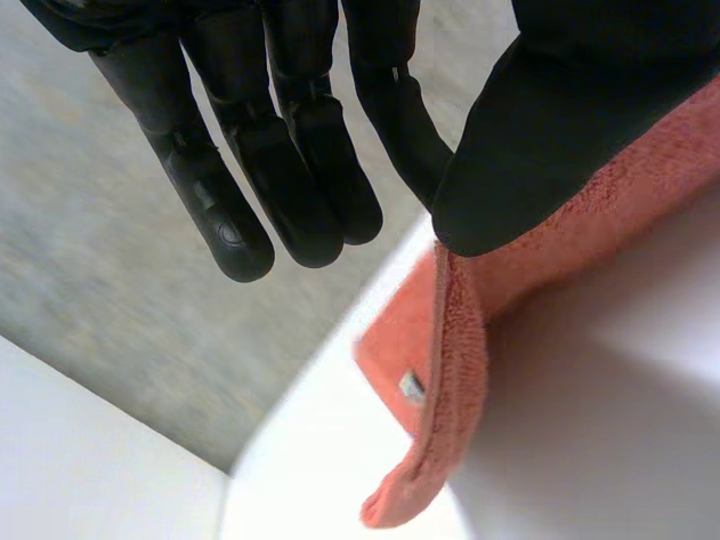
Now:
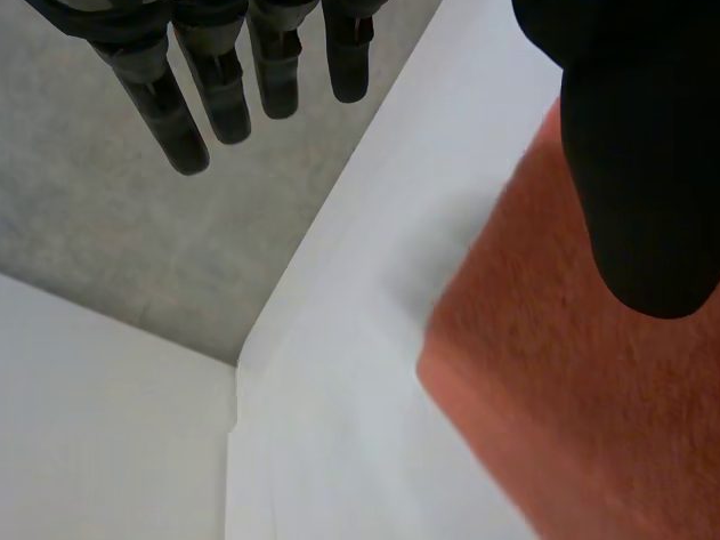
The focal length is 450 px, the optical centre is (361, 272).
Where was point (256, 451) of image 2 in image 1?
out of view
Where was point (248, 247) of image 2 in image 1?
[262, 353]
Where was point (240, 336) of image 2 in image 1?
[239, 441]
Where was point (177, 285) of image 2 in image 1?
[188, 383]
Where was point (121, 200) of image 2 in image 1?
[154, 296]
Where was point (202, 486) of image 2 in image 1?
out of view
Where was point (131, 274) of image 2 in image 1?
[147, 367]
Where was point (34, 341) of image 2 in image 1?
[43, 424]
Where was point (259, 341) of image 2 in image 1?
[258, 450]
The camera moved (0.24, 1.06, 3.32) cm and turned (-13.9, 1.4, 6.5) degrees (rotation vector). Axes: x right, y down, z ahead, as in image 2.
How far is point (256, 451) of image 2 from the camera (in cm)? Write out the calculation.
Same point in image 1: out of view, so can't triangulate
Depth ≈ 38.2 cm
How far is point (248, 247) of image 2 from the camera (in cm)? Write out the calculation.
Same point in image 1: (262, 353)
Lens distortion: small
With the camera's turn undone = (262, 353) rotated by (13.9, -1.4, -6.5) degrees = (256, 254)
Shift in x = 256 − 248 = 8 px, too small to triangulate
Depth ≈ 59.0 cm
